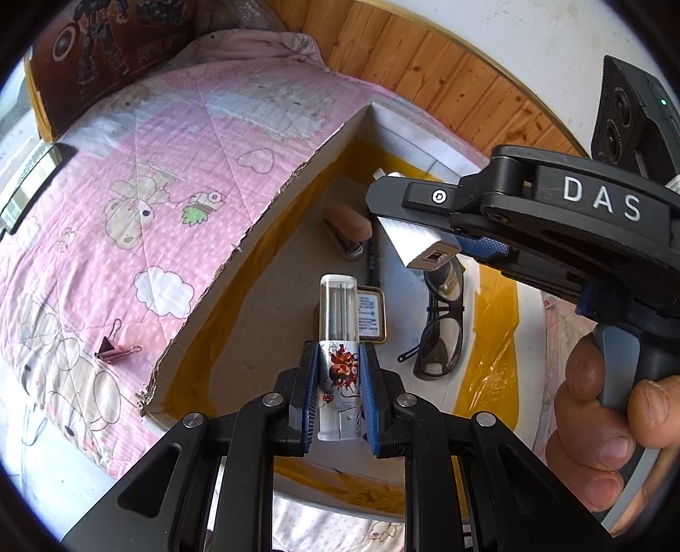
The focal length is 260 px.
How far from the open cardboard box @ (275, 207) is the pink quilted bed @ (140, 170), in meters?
0.26 m.
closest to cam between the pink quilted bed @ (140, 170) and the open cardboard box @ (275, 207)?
The open cardboard box.
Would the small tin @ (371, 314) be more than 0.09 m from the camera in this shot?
Yes.
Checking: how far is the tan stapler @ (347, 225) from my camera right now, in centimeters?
25 cm.
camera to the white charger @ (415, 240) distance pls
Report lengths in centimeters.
10 cm.
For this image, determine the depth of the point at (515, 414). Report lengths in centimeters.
15 cm.
